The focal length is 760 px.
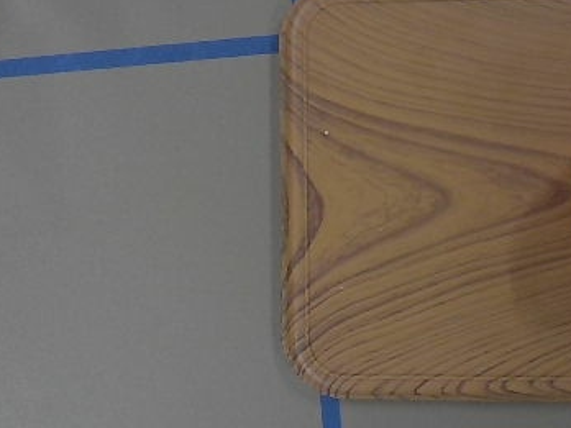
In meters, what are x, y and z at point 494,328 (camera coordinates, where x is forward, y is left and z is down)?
(0.390, -0.105, 0.058)

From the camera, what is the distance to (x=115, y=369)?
413 millimetres

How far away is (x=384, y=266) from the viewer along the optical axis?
39.3 centimetres

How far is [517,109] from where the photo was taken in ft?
1.259

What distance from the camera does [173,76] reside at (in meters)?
0.405

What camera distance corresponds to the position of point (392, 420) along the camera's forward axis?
40.3cm

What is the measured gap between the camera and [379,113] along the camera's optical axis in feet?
1.276

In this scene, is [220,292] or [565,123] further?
[220,292]

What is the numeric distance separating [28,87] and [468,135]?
0.235 metres

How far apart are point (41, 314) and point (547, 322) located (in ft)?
0.866

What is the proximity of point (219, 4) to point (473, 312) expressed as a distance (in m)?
0.208

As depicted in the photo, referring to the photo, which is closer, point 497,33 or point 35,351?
point 497,33

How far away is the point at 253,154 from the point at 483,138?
119mm

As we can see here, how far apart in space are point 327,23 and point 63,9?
0.473 ft

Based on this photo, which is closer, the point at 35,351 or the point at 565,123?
the point at 565,123

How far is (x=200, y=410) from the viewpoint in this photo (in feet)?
1.345

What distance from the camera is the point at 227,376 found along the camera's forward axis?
40.9cm

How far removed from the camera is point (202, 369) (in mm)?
410

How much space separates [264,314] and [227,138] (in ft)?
0.312

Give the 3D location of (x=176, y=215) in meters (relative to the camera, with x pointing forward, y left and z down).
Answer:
(0.408, 0.058, 0.001)

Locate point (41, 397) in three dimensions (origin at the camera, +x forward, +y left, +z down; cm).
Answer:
(41.6, 13.1, 9.9)
